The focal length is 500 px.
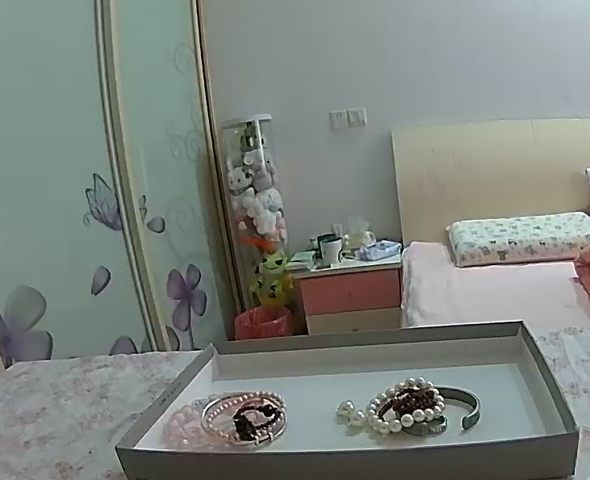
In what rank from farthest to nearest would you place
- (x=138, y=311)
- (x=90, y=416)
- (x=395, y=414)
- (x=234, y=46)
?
(x=234, y=46) > (x=138, y=311) > (x=90, y=416) > (x=395, y=414)

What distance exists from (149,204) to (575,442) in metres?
1.790

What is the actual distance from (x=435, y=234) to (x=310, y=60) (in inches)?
41.25

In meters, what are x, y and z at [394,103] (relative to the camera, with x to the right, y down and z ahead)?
(0.450, -0.665, 2.294)

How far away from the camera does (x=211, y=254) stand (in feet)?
7.767

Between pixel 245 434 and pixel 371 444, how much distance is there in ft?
0.320

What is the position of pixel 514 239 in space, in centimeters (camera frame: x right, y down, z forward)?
(85.1, -2.2, 182.1)

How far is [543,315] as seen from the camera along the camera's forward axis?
128.0cm

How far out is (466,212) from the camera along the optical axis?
2218 millimetres

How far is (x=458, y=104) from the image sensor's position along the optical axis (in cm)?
222.2

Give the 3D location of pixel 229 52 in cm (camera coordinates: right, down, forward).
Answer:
(-35.6, -96.9, 242.7)

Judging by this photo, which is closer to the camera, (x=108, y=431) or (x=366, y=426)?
(x=366, y=426)

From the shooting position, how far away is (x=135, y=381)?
0.550m

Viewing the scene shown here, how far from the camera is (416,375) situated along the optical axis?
1.428 ft

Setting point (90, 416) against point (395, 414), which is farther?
point (90, 416)

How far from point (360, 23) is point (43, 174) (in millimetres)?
1620

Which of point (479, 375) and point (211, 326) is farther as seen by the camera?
point (211, 326)

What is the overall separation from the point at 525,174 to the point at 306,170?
1.045 m

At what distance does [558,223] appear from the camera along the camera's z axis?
1.909 metres

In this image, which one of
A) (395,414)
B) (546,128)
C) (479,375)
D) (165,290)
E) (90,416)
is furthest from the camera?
(546,128)

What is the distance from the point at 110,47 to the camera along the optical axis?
1.625m

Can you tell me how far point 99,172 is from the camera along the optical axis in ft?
5.246

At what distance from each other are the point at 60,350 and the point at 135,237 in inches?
21.78
